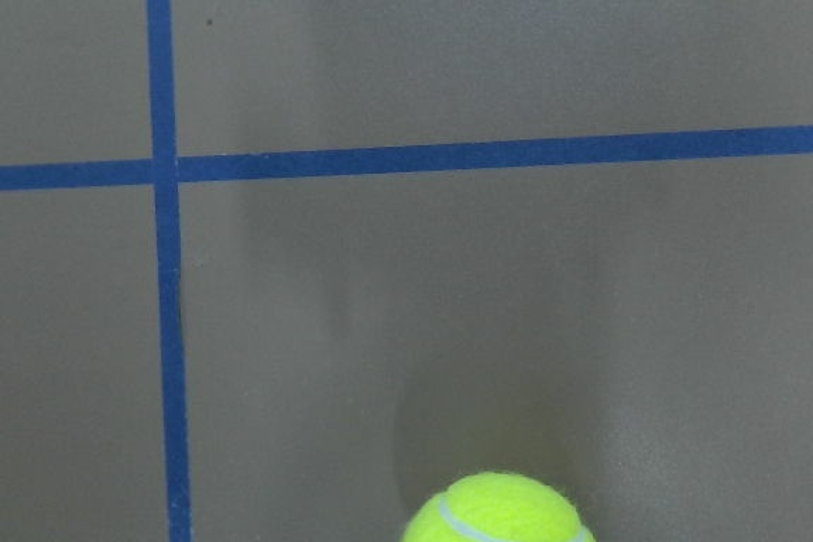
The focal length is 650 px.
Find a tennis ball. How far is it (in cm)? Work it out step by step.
Pixel: (497, 522)
Edge pixels: (408, 524), (580, 524)
Apparent span = 580 - 408 = 172 px
Actual span ~ 5.7 cm
Depth = focal length * actual span / apparent span = 650 * 5.7 / 172 = 21.5 cm
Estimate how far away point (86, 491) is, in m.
0.268
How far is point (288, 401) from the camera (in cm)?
25.9
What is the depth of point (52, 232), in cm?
26.5
